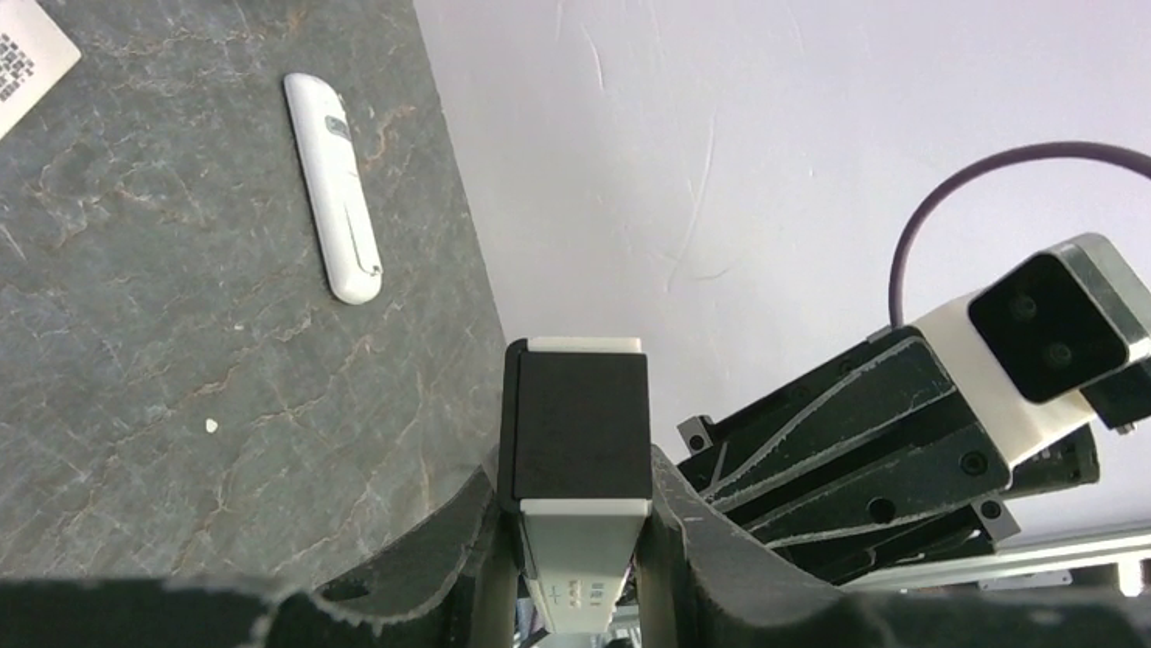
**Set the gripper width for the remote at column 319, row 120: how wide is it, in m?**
approx. 0.033m

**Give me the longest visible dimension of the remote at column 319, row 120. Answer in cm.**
approx. 14.3cm

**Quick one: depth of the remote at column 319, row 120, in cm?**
approx. 41.0cm

